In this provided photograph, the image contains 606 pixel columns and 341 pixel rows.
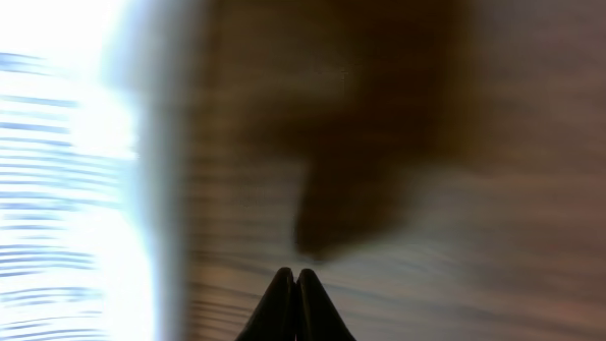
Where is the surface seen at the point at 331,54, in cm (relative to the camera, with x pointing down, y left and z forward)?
(-2.8, -0.7, 7.9)

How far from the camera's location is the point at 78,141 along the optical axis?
0.361 ft

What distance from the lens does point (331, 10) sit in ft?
0.25

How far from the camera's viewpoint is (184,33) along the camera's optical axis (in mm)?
86

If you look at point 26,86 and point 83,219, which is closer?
point 26,86

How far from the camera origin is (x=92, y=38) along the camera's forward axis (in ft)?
0.30

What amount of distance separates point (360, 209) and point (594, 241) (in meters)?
0.06

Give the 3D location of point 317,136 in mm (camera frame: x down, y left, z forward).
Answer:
(-9, -4, 88)

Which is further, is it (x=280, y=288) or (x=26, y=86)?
(x=26, y=86)

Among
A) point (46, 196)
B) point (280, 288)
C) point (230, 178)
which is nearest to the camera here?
point (280, 288)

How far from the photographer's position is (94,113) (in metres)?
0.10

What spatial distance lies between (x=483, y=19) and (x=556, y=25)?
0.045 feet

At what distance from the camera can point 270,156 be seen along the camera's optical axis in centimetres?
9.4

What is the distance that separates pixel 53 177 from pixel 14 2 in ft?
0.19

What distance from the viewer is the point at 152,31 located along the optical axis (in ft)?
0.29

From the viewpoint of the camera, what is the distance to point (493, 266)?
9.2 cm

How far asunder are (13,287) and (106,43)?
0.445 feet

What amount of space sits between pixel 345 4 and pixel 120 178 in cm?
9.2

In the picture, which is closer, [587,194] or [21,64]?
[587,194]

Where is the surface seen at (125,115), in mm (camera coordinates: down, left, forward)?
(-17, 55, 101)

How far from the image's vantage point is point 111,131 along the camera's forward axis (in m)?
0.10

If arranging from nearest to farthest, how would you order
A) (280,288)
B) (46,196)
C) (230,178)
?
(280,288), (230,178), (46,196)
